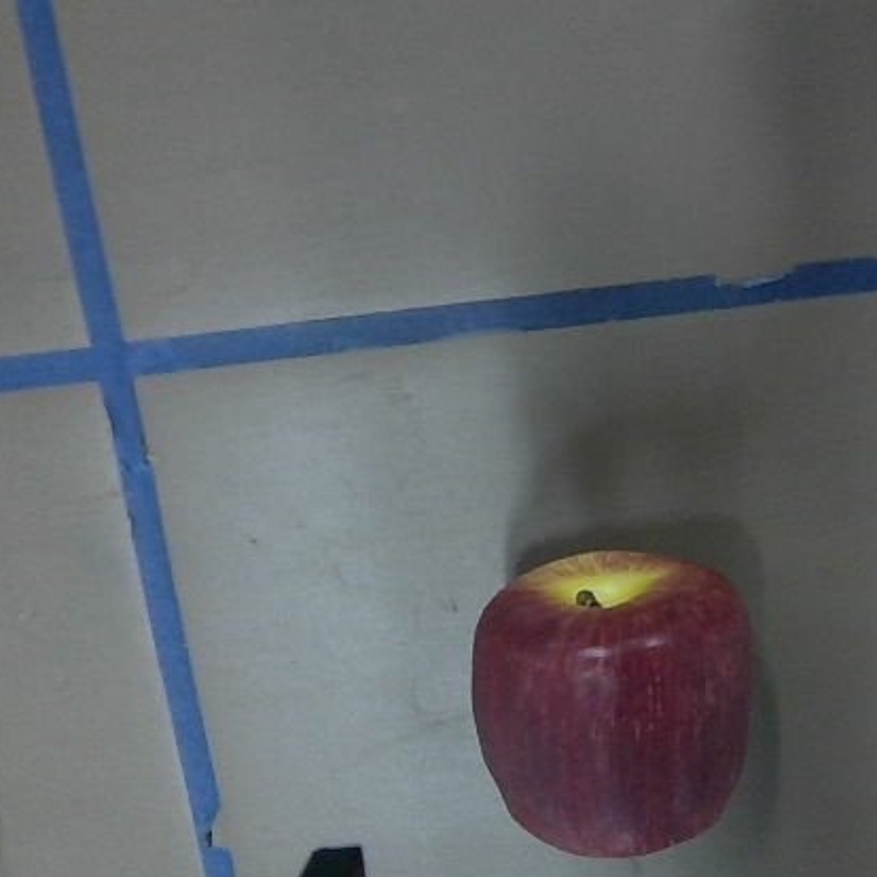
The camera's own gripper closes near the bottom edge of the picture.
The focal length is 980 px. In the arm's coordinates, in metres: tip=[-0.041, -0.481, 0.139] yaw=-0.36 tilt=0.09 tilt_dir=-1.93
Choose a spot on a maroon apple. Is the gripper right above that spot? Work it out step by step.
Maroon apple: at (613, 678)
Going straight down, the gripper lands at: (638, 693)
Error right in the picture ≈ -0.006 m
Error up in the picture ≈ 0.004 m
Picture right, in the arm's axes = (cos(yaw), sin(yaw)) = (cos(-0.36), sin(-0.36)) = (0.936, -0.352)
Picture up, in the arm's axes = (-sin(yaw), cos(yaw)) = (0.352, 0.936)
Move = error right · picture right + error up · picture up = -0.006 · (0.936, -0.352) + 0.004 · (0.352, 0.936) = (-0.004, 0.006) m
Goal = tip + move = (-0.041, -0.481) + (-0.004, 0.006) = (-0.045, -0.475) m
Length of the move = √((-0.004)² + 0.006²) = 0.007 m
Lined up (within 0.02 m)? 0.007 < 0.02, so yes
